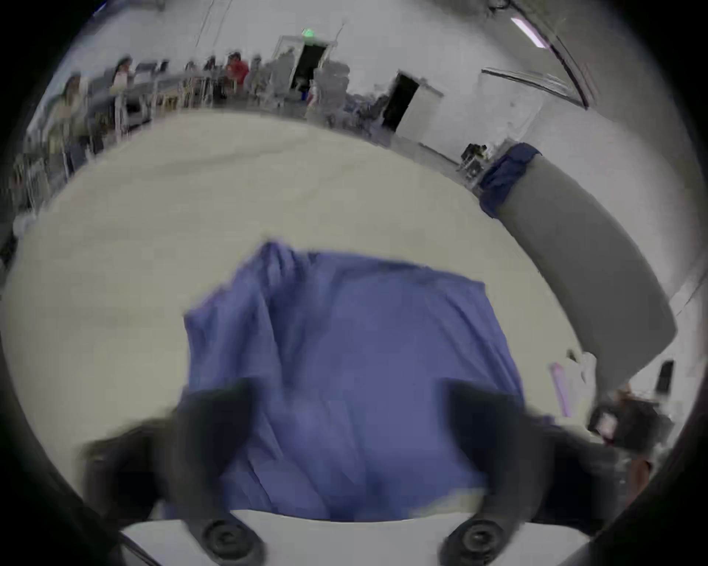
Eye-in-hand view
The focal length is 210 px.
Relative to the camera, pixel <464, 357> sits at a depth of 28.8cm.
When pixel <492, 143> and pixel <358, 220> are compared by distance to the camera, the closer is pixel <358, 220>.
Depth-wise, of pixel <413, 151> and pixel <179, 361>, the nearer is pixel <179, 361>.
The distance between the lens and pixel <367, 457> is 16.7cm.
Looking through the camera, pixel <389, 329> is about 27.1cm away.
